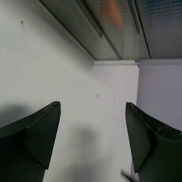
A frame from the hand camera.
Prompt: How far in the gripper's pointing direction does the orange-capped highlighter seen at 112,10 lie beyond the fingertips in centimetres?
Response: 9.7 centimetres

Prompt: I'm aiming for the orange-capped highlighter seen at 112,10: left or right from here?
Response: right

